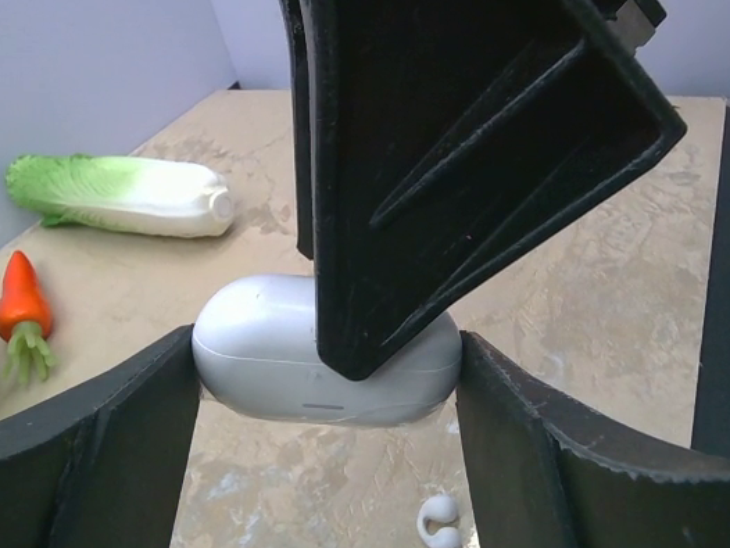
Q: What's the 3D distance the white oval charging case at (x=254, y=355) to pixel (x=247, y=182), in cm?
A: Approx. 51.7 centimetres
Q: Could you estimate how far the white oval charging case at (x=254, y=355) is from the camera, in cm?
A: Approx. 12.4 centimetres
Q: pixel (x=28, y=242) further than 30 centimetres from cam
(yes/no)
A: Yes
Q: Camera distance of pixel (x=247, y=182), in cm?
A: Approx. 61.4 centimetres
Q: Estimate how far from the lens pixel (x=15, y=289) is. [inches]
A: Approx. 19.1 inches
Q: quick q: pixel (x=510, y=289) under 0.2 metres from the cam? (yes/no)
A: No
